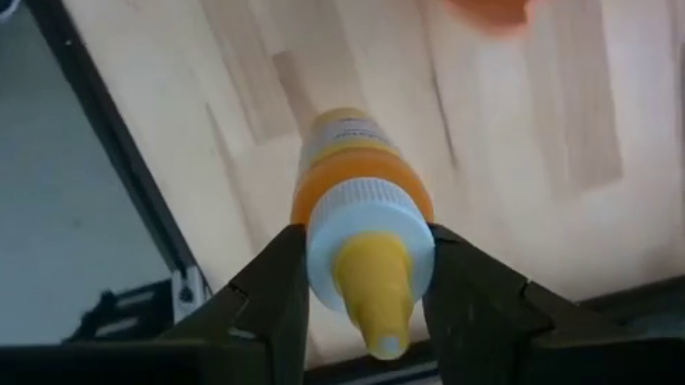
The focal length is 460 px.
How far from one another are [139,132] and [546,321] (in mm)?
258

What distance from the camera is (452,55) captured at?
251 mm

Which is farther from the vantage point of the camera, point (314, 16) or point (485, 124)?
point (485, 124)

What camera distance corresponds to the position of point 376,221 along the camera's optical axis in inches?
3.63

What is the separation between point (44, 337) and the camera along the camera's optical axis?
331mm

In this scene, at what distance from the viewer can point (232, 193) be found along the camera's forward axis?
0.935 feet

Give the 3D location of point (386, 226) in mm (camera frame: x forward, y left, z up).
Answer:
(92, -9, -7)

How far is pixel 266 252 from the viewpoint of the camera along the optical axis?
0.294 ft

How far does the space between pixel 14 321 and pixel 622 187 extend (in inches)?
16.63

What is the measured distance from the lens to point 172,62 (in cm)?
25.2

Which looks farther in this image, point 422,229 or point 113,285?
point 113,285

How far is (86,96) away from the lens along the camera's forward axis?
0.852ft

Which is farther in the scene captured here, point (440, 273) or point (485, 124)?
point (485, 124)

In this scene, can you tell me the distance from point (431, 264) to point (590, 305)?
0.272 metres

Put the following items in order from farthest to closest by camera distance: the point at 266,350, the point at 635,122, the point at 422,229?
1. the point at 635,122
2. the point at 422,229
3. the point at 266,350

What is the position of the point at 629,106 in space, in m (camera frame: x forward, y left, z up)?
(0.263, -0.164, 0.050)

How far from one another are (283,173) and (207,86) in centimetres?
6.8

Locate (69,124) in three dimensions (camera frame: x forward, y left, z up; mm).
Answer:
(267, 164, 41)

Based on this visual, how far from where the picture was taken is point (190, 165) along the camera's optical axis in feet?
0.910

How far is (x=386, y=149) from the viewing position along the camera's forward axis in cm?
12.3

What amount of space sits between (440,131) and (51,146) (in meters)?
0.236

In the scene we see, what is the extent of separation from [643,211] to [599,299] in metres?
0.067

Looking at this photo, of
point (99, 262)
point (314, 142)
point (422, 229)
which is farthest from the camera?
point (99, 262)
